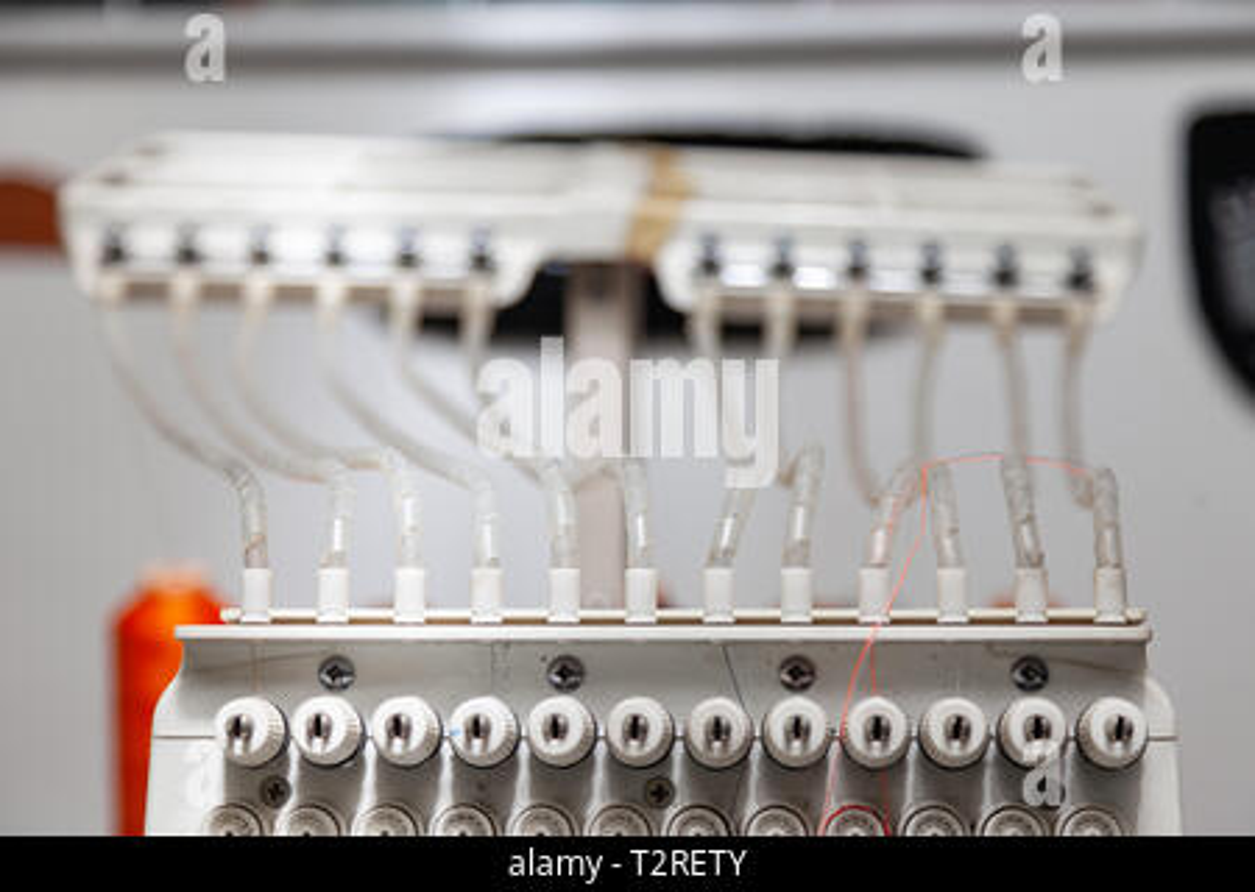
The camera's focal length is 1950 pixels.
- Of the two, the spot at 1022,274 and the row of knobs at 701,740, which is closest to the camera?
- The row of knobs at 701,740.
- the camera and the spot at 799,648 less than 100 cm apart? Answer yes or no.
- yes
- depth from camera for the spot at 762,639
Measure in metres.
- Its depth is about 0.666 m.
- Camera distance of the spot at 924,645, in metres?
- 0.664 m, roughly.
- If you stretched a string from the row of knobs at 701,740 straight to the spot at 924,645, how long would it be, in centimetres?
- About 8.3 cm apart.
